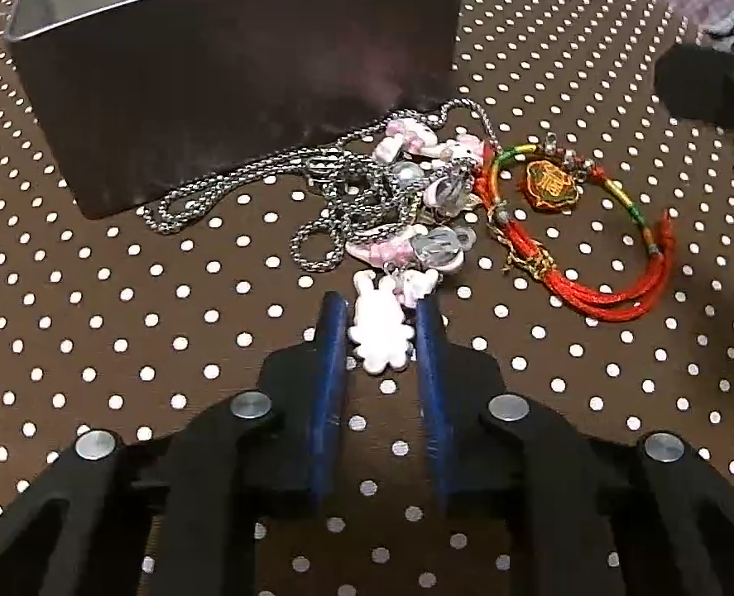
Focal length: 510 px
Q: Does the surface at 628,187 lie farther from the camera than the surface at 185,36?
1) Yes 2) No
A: 1)
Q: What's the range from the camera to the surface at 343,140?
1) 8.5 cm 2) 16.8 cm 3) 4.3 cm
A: 2)
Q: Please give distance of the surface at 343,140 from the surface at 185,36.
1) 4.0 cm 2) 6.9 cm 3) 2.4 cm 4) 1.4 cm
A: 2)
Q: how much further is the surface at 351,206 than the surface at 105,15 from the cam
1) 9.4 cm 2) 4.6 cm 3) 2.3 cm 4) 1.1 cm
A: 2)
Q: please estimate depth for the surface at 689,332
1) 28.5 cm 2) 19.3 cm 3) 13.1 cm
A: 3)
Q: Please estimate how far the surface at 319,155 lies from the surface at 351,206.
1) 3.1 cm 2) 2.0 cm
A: 1)
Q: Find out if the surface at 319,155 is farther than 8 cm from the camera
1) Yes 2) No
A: 1)
